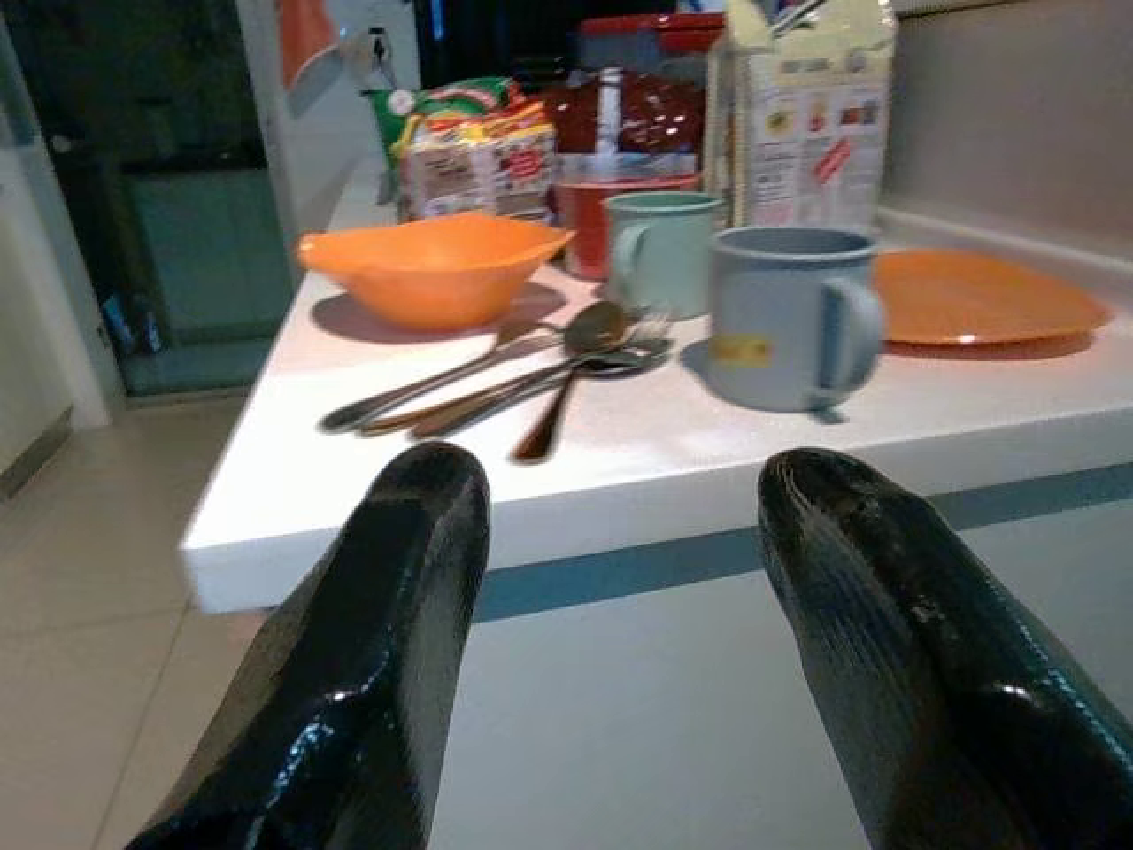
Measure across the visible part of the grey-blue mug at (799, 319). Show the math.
Actual span ≈ 8.3 cm
Endpoints: (711, 317), (883, 321)
Span in the image = sqrt((883 - 711)^2 + (321 - 317)^2) = 172 px
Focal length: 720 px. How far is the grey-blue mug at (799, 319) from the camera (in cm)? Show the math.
Depth = focal length * actual span / span in the image = 720 * 8.3 / 172 = 34.7 cm
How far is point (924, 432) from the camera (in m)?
0.333
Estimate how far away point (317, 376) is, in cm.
42.7
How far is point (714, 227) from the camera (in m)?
0.484
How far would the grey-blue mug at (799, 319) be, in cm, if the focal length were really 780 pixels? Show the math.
Depth = focal length * actual span / span in the image = 780 * 8.3 / 172 = 37.6 cm
